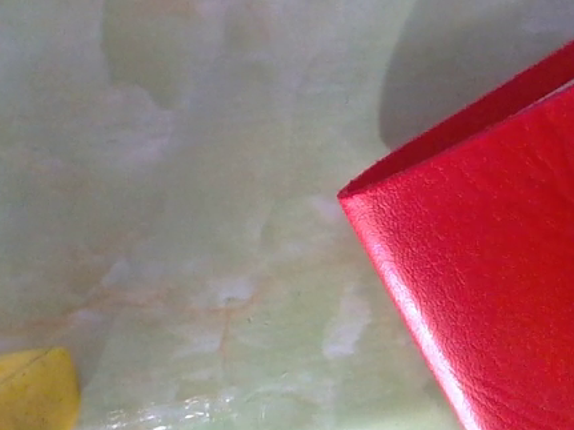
[request] How much distance lies between the spot at pixel <572, 44> and the spot at pixel <199, 401>, point to point, in cm?
[reply] approximately 10.3 cm
[request] Tell me the distance between the spot at pixel <400, 85> and the spot at pixel <55, 322>. In cm, please.
[reply] approximately 7.7 cm
[request] Could you work out the distance between the spot at pixel <104, 280> and the spot at pixel <63, 301>, in cm?
[reply] approximately 0.8 cm
[request] Please report the distance between the lens and the spot at pixel <572, 44>. In cm, please.
[reply] approximately 10.0 cm
[request] Give me the depth of the spot at pixel <241, 151>. In cm, please.
[reply] approximately 9.7 cm
[request] Camera distance of the spot at pixel <63, 301>, in cm?
[reply] approximately 9.8 cm
[request] Give the depth of the spot at pixel <104, 280> relative to the camera. In cm, please.
[reply] approximately 9.8 cm
